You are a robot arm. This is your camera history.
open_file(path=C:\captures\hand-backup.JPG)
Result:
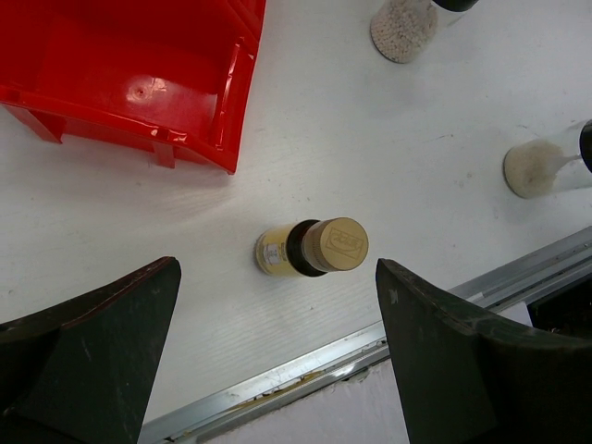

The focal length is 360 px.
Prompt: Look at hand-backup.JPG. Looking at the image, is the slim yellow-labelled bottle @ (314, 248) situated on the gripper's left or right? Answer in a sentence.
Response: The answer is right.

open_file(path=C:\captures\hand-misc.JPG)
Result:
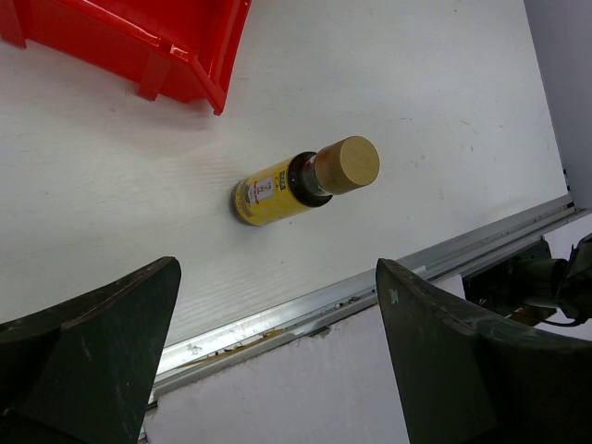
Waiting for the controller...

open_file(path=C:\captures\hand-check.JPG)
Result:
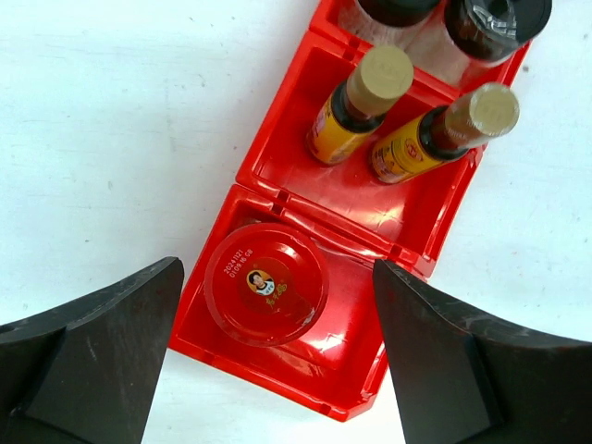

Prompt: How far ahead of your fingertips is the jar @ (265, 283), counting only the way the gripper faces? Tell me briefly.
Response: Estimated 15 mm.

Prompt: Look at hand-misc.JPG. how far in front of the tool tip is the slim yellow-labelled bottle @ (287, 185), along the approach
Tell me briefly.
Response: 85 mm forward.

